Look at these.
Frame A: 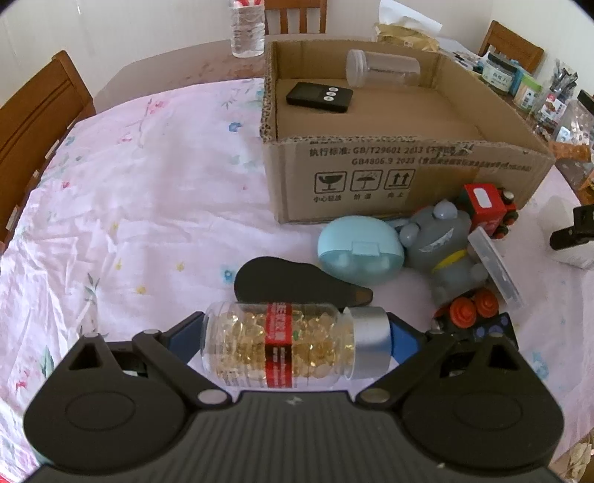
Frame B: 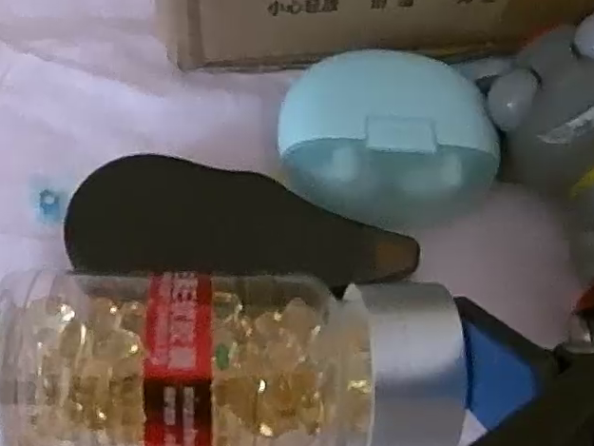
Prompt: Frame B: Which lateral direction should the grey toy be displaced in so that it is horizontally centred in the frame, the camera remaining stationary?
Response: left

